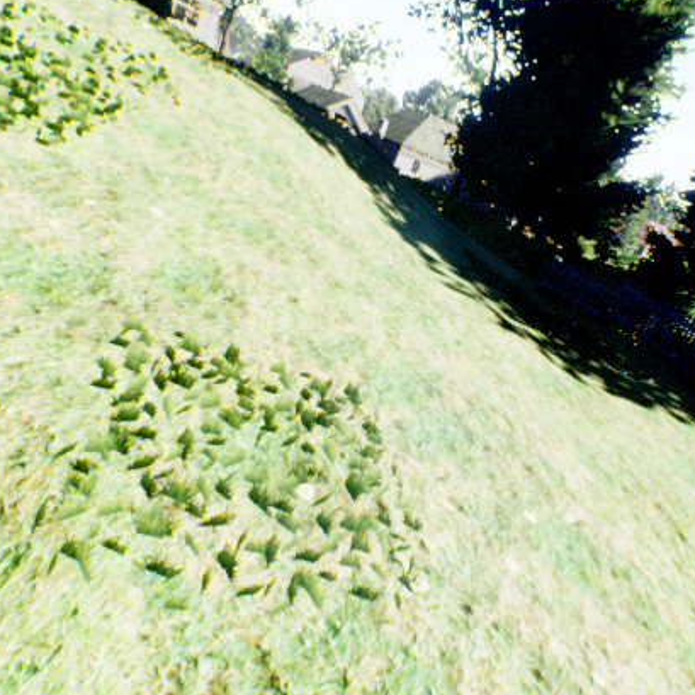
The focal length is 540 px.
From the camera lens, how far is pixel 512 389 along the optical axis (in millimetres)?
4280

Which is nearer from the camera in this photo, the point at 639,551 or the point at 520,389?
the point at 639,551

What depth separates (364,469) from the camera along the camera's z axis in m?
2.61

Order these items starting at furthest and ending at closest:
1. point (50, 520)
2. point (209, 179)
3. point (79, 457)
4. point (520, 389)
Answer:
point (209, 179)
point (520, 389)
point (79, 457)
point (50, 520)

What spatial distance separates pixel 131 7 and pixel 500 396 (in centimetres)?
789

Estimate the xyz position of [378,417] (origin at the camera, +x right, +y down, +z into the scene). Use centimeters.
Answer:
(18, 37, 301)

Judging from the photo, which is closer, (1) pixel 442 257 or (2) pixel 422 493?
(2) pixel 422 493

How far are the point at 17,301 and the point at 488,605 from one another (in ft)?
7.78

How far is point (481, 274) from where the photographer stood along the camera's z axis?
7642mm

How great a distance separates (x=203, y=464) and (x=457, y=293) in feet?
14.7

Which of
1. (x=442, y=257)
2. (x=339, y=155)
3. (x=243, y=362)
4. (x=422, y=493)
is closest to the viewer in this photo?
(x=422, y=493)

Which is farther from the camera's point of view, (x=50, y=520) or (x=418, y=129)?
(x=418, y=129)

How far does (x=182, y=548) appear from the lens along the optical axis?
184 centimetres

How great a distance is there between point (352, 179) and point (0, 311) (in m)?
6.40

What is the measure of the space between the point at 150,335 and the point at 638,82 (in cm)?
3503

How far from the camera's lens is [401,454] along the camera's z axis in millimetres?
2826

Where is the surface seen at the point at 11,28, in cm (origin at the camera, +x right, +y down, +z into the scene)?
(-302, -293, 523)

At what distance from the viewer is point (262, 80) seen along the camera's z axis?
11.0 m

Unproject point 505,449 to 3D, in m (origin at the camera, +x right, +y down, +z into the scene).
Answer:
(0.98, 0.62, 3.28)

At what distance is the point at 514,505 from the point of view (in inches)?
110

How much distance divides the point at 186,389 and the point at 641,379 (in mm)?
6433

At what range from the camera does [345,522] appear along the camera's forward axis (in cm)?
221

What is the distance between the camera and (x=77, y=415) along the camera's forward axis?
212cm
